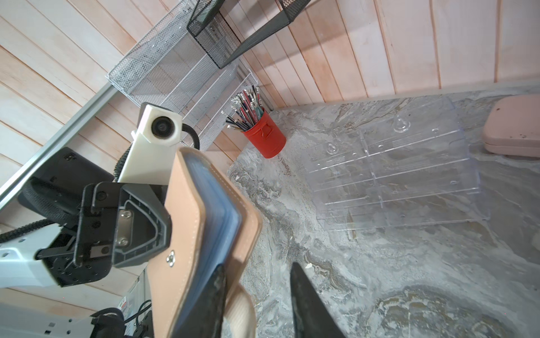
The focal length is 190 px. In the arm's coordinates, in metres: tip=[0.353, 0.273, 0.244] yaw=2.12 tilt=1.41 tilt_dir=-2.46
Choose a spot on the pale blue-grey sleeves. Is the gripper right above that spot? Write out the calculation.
Pale blue-grey sleeves: pixel (222, 213)
Going straight down, the gripper lands at: (260, 274)
Gap right in the image ≈ -0.004 m
Gap up in the image ≈ 0.020 m
Image right, in the arm's axes = (cos(yaw), sin(yaw)) = (cos(2.12), sin(2.12)) = (-0.522, 0.853)
Image up, in the arm's axes = (-sin(yaw), cos(yaw)) = (-0.853, -0.522)
Move = gap right × image right + gap up × image up = -0.004 × (-0.522, 0.853) + 0.020 × (-0.853, -0.522) = (-0.015, -0.014) m
Goal = tip + move = (0.353, 0.273) + (-0.015, -0.014) = (0.338, 0.259) m
Length of the move = √((-0.015)² + (-0.014)²) = 0.021 m
Lined up (within 0.02 m)? 0.021 ≥ 0.02, so no
